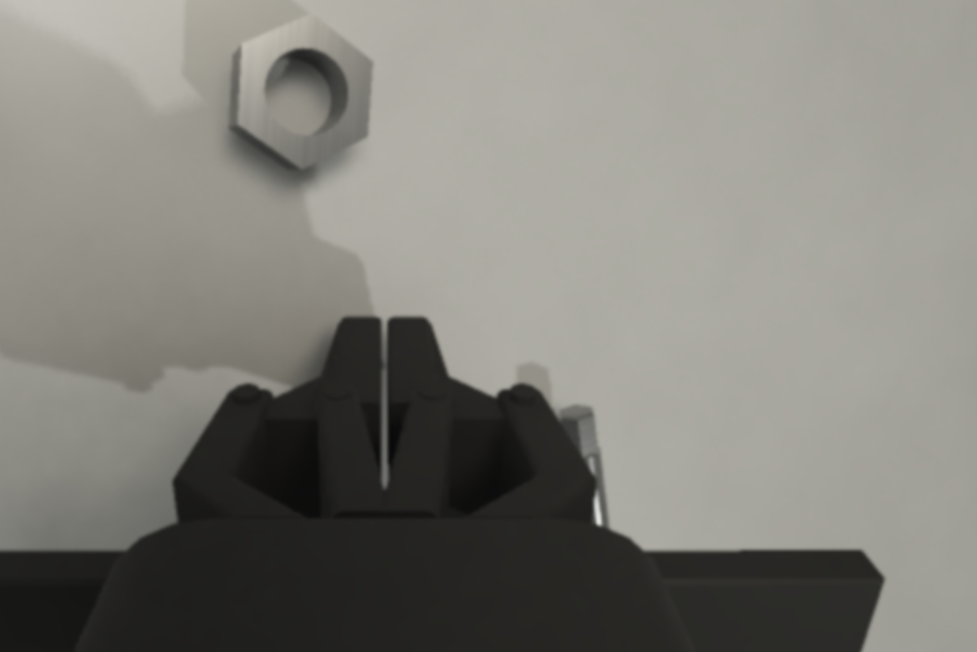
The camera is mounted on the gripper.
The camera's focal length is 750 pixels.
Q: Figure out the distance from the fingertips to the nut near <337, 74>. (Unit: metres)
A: 0.061 m
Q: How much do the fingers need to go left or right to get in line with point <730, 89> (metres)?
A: Right 0.089 m
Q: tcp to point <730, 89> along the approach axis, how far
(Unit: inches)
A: 2.2 in
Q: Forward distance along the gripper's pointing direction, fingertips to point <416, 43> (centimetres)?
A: 3.1 cm
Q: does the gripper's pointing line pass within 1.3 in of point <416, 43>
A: No
